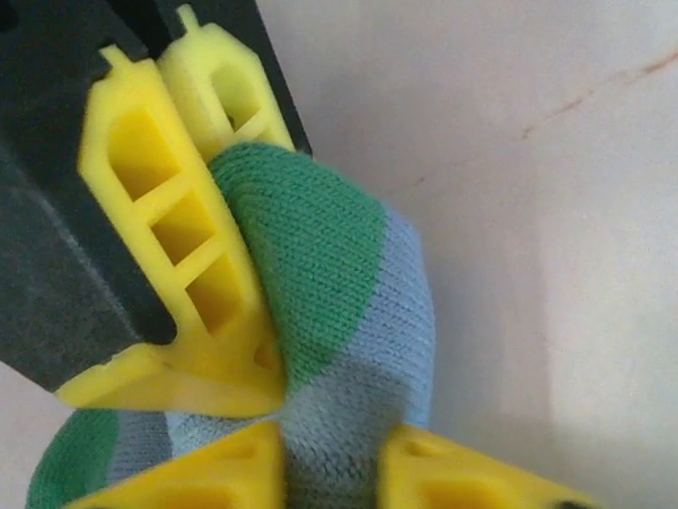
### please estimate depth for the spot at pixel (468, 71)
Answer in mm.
118 mm

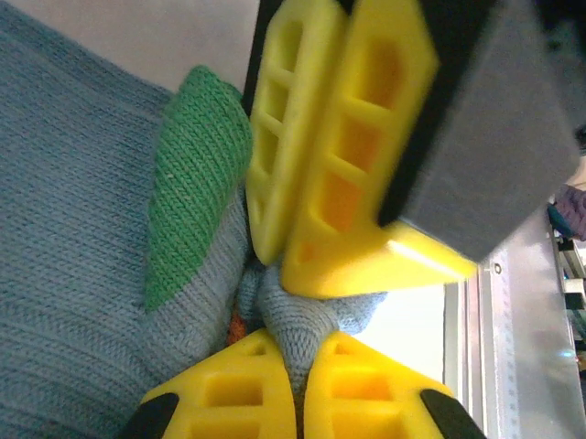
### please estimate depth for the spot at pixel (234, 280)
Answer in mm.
92 mm

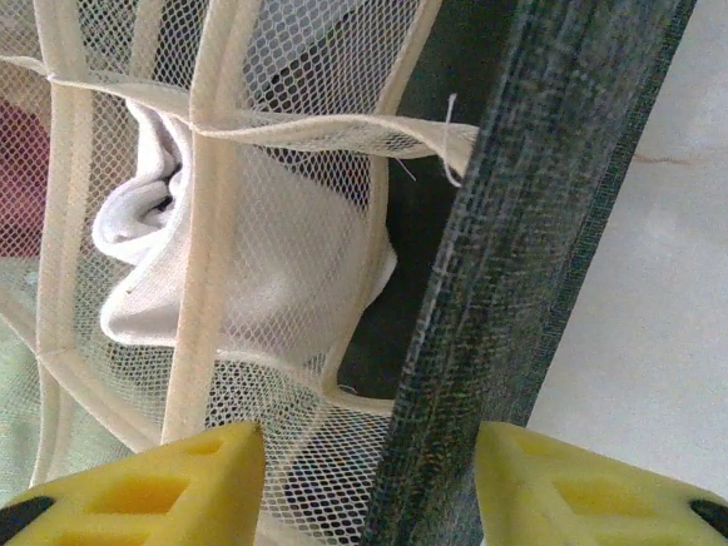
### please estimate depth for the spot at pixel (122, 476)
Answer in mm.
71 mm

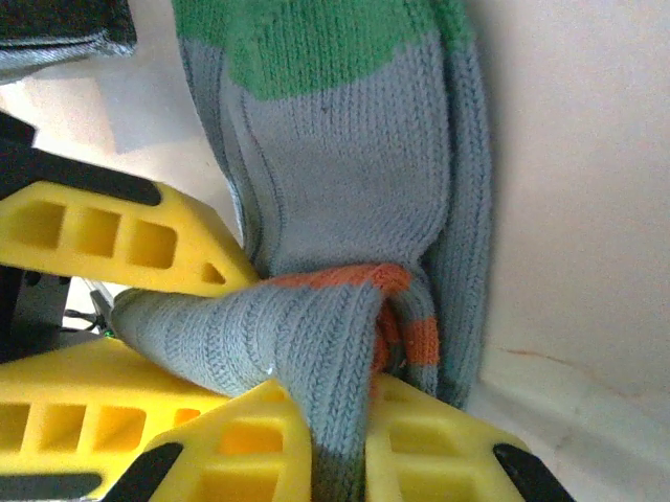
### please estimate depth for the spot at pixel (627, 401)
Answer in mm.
70 mm

